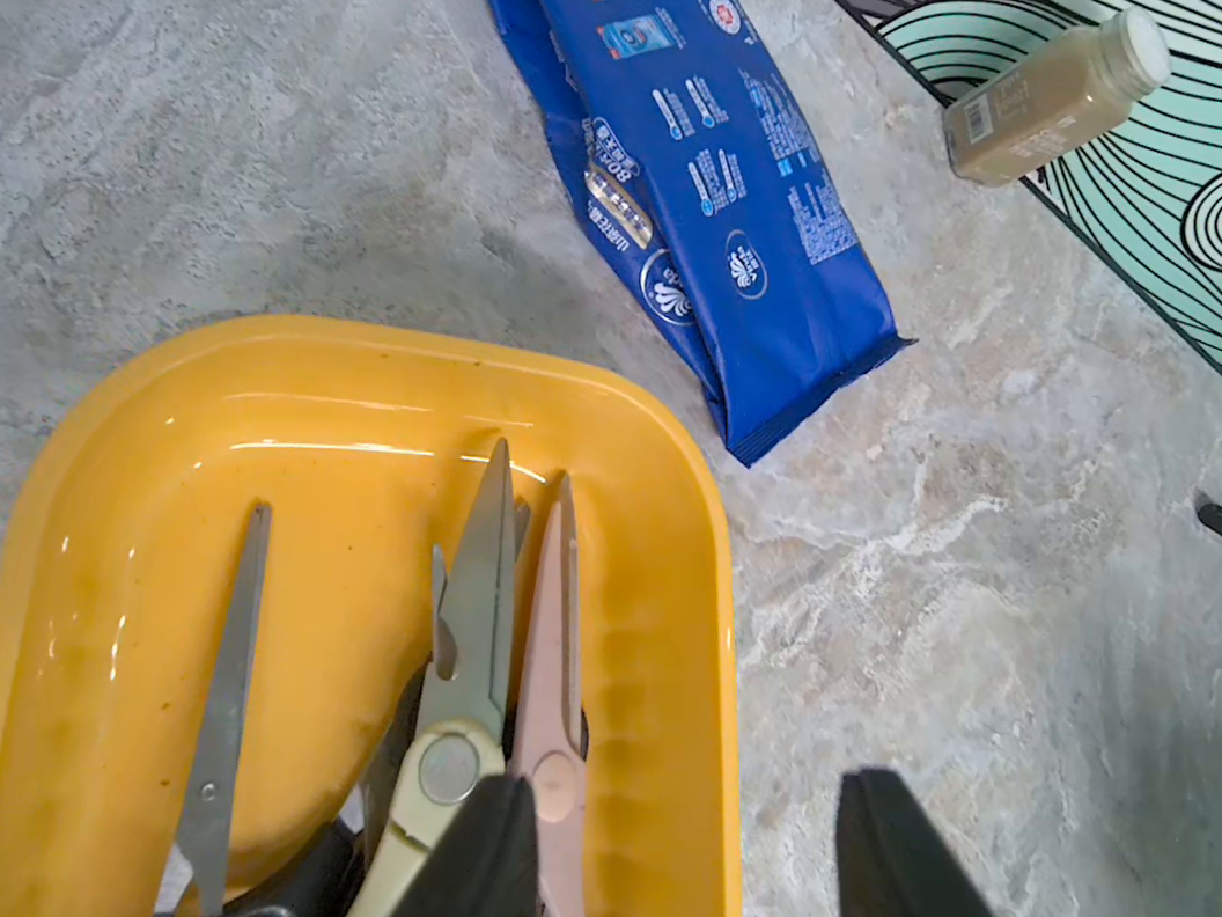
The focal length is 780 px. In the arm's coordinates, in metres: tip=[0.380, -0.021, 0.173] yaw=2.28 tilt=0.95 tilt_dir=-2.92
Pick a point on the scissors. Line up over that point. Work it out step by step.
Scissors: pixel (451, 757)
Where the gripper would land: (395, 728)
Offset right in the picture ≈ 0.011 m
Offset up in the picture ≈ -0.006 m
Picture right, in the arm's axes = (cos(yaw), sin(yaw)) = (cos(2.28), sin(2.28)) = (-0.651, 0.759)
Picture up, in the arm's axes = (-sin(yaw), cos(yaw)) = (-0.759, -0.651)
Move = offset right × picture right + offset up × picture up = 0.011 × (-0.651, 0.759) + (-0.006) × (-0.759, -0.651) = (-0.003, 0.012) m
Goal = tip + move = (0.380, -0.021) + (-0.003, 0.012) = (0.377, -0.009) m
Length of the move = √((-0.003)² + 0.012²) = 0.012 m
Already lined up (within 0.02 m)? 0.012 < 0.02, so yes
